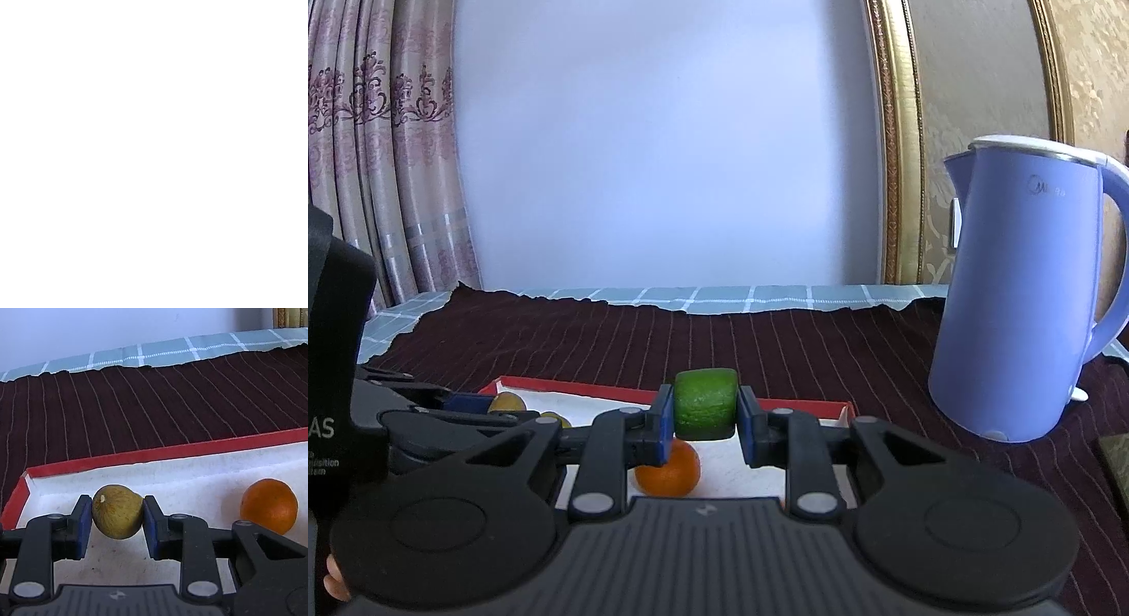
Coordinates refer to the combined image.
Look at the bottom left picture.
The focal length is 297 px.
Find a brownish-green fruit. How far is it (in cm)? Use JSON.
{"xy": [117, 516], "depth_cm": 13.1}
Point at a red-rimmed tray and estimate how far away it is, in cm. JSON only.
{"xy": [198, 446], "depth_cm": 23.1}
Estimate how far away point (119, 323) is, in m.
0.743
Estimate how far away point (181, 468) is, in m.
0.239
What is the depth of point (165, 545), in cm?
9.6
